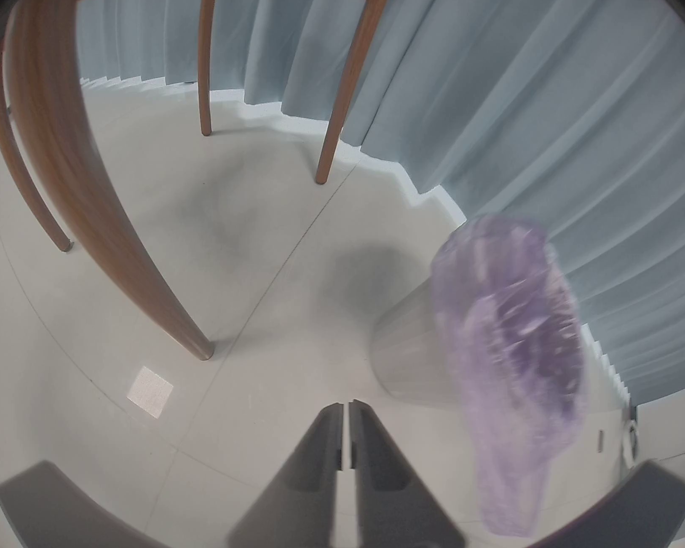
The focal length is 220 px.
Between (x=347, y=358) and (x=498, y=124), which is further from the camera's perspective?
(x=498, y=124)

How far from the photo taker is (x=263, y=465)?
21.7 centimetres

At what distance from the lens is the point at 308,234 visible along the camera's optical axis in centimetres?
41.8

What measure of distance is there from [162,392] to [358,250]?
414 mm

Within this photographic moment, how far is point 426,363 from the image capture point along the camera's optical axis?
0.724 feet

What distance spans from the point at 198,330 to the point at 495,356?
275 mm

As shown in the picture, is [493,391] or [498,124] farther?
[498,124]

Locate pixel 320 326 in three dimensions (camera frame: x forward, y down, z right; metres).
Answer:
(0.341, 0.084, -0.035)

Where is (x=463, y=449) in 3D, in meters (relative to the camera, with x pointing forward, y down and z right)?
(0.305, 0.331, 0.236)

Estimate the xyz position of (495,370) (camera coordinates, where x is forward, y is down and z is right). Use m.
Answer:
(0.122, 0.064, 0.106)

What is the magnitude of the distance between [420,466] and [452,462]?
77mm

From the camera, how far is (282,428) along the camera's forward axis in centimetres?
25.1

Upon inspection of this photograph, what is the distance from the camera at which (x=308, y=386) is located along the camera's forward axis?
29.1 cm

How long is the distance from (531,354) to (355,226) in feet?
1.322

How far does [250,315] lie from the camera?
31.2cm

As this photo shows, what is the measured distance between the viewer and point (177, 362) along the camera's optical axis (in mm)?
245

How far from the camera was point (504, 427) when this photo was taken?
0.108 meters

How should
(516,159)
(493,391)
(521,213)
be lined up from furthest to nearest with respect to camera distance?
(521,213)
(516,159)
(493,391)

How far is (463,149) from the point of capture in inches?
18.94

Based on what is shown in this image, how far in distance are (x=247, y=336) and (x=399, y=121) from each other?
1.942 feet

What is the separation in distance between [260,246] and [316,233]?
4.37 inches

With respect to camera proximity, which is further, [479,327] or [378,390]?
[378,390]

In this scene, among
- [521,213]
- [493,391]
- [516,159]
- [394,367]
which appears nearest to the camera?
[493,391]
